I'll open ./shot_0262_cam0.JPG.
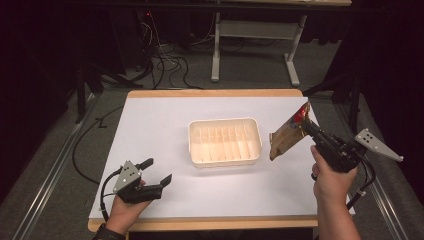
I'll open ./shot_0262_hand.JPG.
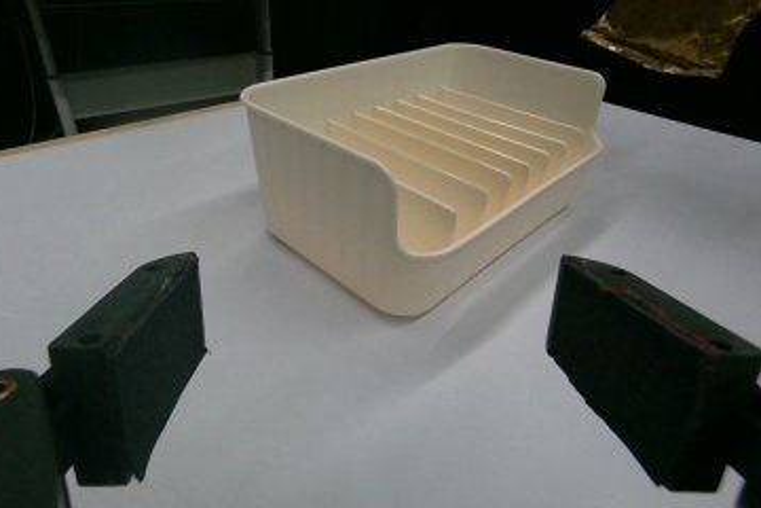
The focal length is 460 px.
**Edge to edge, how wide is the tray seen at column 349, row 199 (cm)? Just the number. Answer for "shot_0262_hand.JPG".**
23.7

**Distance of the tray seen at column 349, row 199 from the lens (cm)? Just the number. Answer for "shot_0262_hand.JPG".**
22.2

